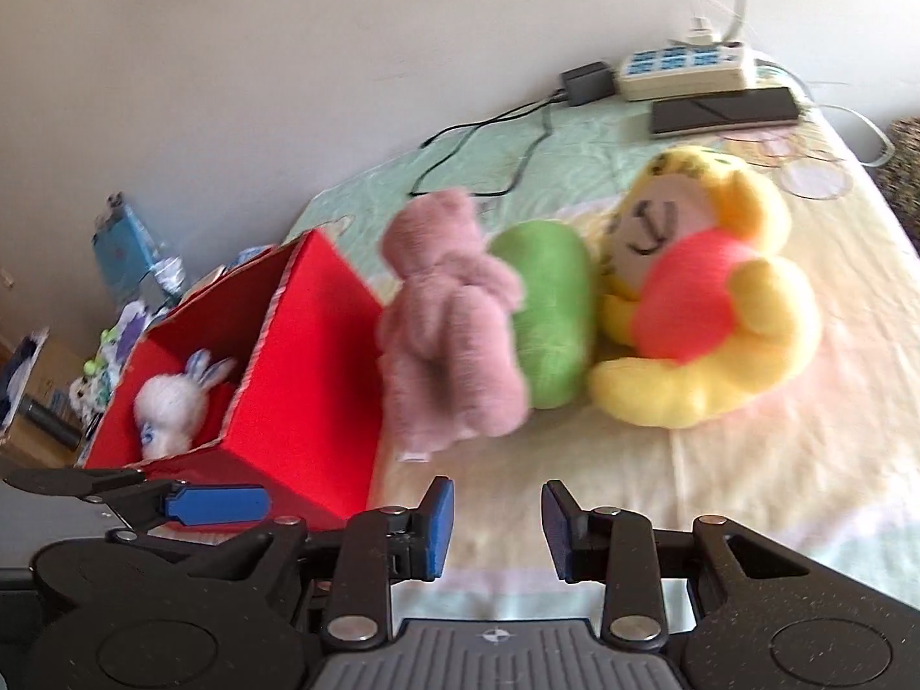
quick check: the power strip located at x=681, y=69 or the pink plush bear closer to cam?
The pink plush bear
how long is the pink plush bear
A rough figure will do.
0.15 m
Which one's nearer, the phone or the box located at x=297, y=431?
The box
